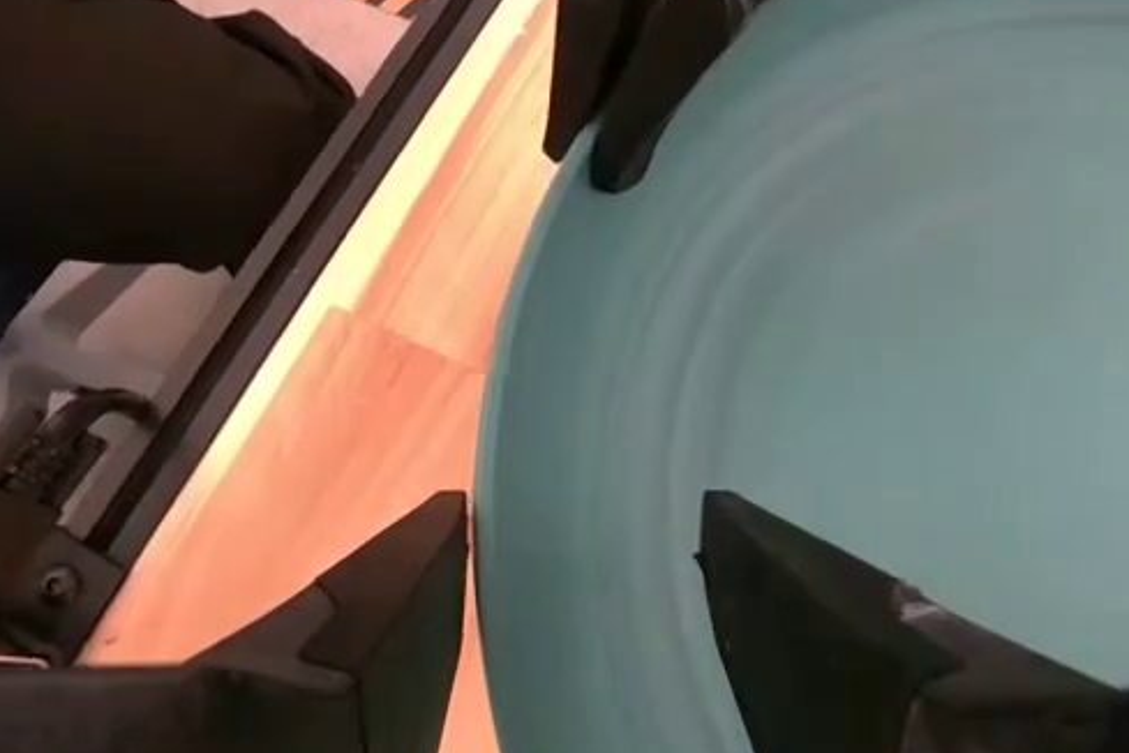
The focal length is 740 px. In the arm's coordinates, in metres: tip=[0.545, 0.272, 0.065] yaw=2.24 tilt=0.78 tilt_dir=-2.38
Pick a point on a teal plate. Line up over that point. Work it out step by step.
Teal plate: pixel (894, 322)
Going straight down, the gripper lands at: (587, 536)
Gap right in the picture ~ 0.063 m
Gap up in the picture ~ 0.044 m
Picture right, in the arm's axes = (cos(yaw), sin(yaw)) = (cos(2.24), sin(2.24)) = (-0.620, 0.784)
Picture up, in the arm's axes = (-sin(yaw), cos(yaw)) = (-0.784, -0.620)
Move = gap right * picture right + gap up * picture up = 0.063 * (-0.620, 0.784) + 0.044 * (-0.784, -0.620) = (-0.074, 0.022) m
Goal = tip + move = (0.545, 0.272) + (-0.074, 0.022) = (0.471, 0.294) m
Distance to move = sqrt((-0.074)**2 + 0.022**2) = 0.077 m
Lined up before moving (within 0.02 m)? 0.077 >= 0.02, so no
